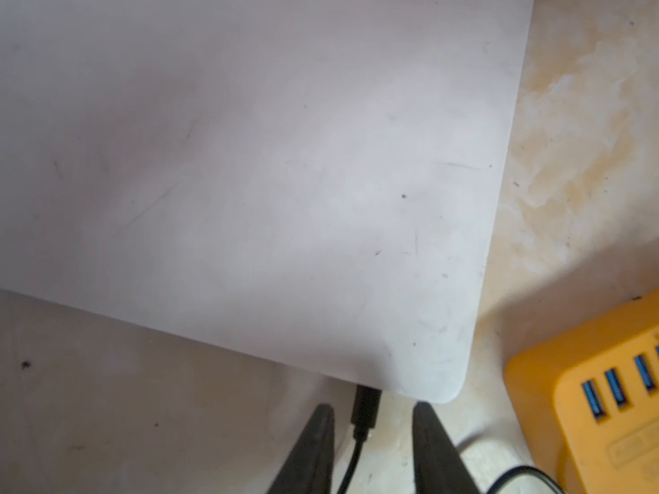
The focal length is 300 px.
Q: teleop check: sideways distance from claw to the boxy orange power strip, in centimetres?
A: right by 8.6
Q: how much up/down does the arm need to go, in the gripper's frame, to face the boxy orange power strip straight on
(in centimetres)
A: down by 0.8
